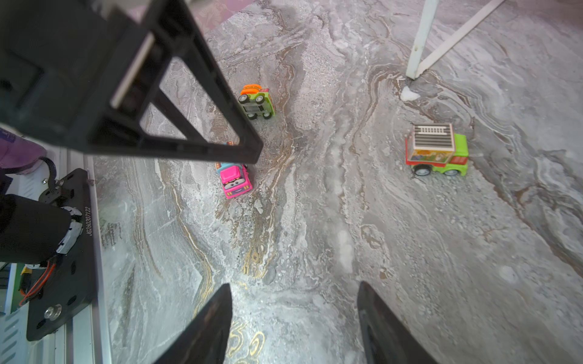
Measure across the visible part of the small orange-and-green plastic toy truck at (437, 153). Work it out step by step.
Actual span ≈ 3.9 cm
Edge pixels: (437, 123), (437, 171)
Span in the image = 171 - 123 = 48 px
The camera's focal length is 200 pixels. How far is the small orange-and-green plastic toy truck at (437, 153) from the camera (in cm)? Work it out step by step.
Distance from the camera = focal length · actual span / span in the image = 200 · 3.9 / 48 = 16.2 cm
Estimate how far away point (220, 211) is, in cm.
22.8
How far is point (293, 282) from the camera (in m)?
0.180
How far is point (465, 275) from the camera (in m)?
0.154
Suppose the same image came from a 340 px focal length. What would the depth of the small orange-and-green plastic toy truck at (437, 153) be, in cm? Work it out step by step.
Distance from the camera = focal length · actual span / span in the image = 340 · 3.9 / 48 = 27.6 cm
